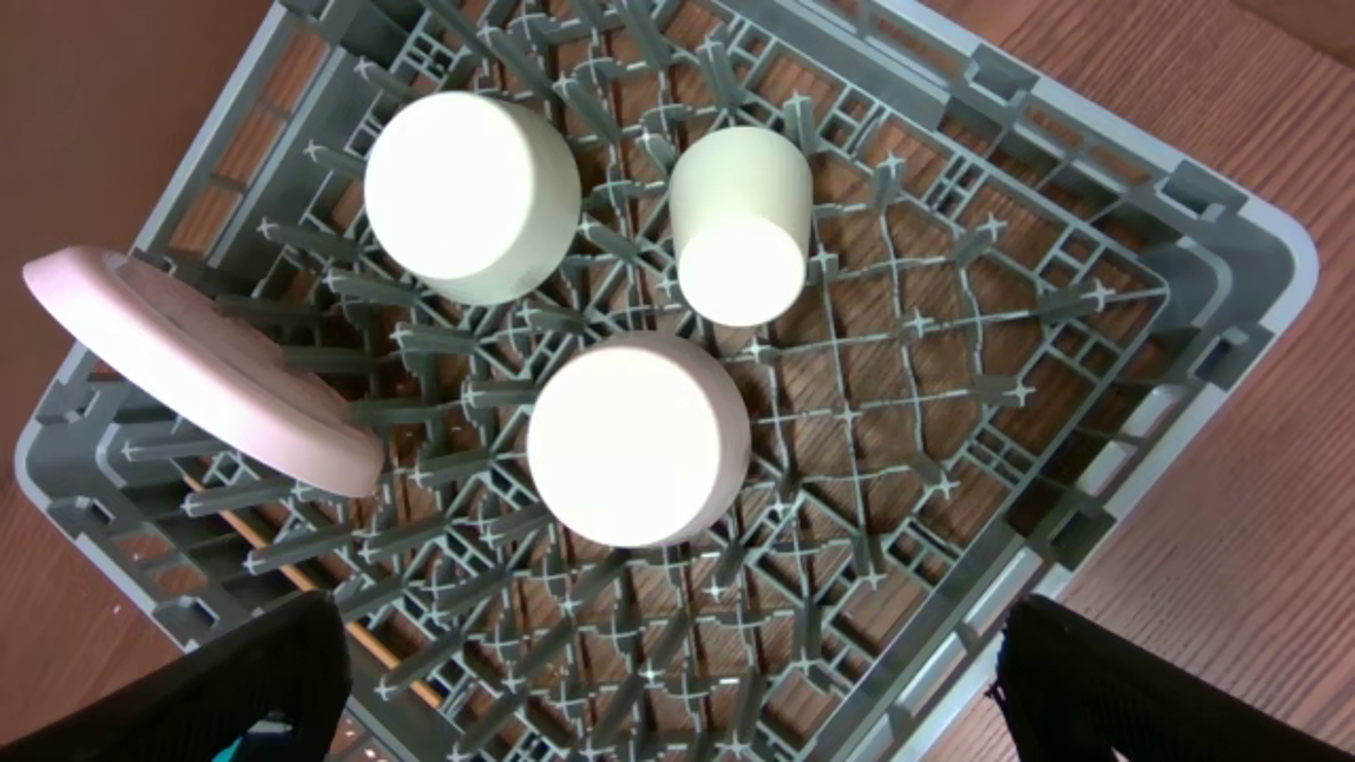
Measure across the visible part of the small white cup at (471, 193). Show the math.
Actual size: about 10.7 cm
Edge pixels: (444, 295), (497, 101)
Size in the image = sqrt((497 - 444)^2 + (295 - 101)^2) = 201 px
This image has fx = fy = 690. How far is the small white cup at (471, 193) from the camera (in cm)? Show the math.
Distance = focal length * actual size / size in the image = 690 * 10.7 / 201 = 36.7 cm
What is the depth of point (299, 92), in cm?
42.0
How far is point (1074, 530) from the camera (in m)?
0.30
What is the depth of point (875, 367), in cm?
39.4
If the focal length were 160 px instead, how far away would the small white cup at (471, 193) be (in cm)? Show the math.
Distance = focal length * actual size / size in the image = 160 * 10.7 / 201 = 8.5 cm
